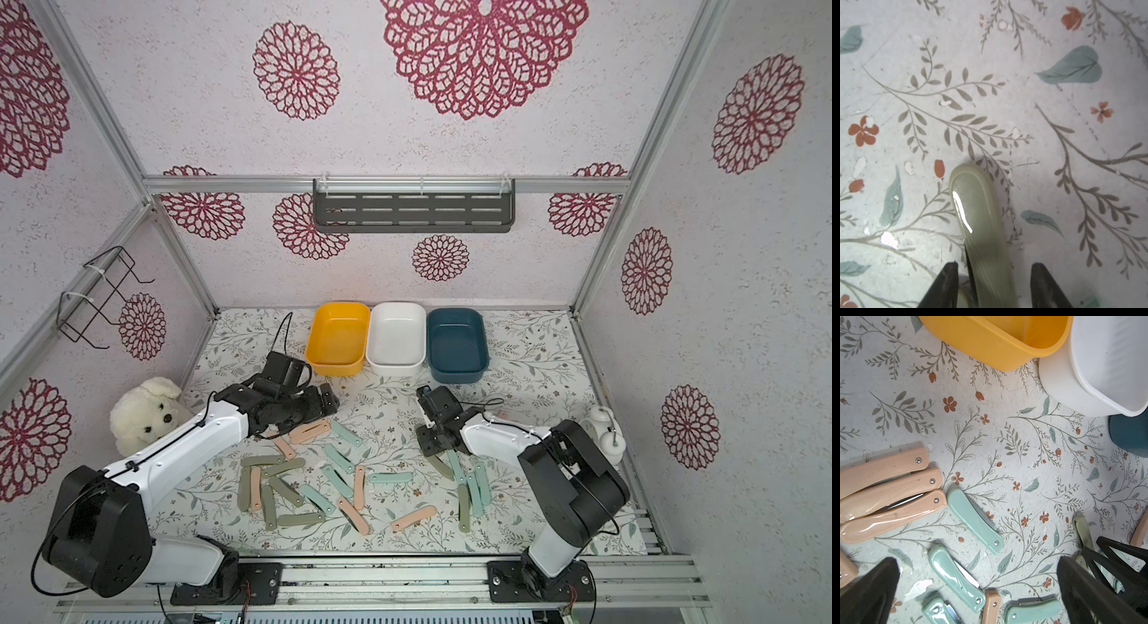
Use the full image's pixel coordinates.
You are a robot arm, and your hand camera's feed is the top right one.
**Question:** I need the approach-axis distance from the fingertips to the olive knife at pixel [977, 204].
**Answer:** About 0.8 inches.

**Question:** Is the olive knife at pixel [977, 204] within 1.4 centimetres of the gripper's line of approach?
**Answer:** No.

